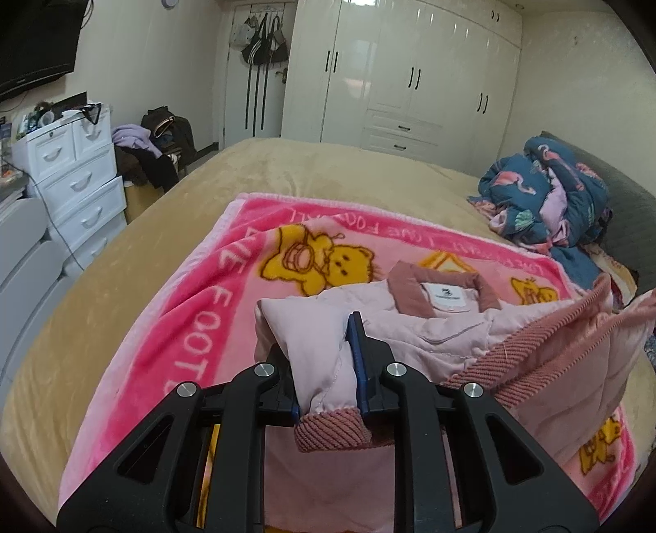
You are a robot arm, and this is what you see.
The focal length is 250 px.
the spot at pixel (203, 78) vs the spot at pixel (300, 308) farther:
the spot at pixel (203, 78)
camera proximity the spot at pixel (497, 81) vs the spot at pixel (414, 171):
the spot at pixel (414, 171)
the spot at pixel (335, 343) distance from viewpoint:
10cm
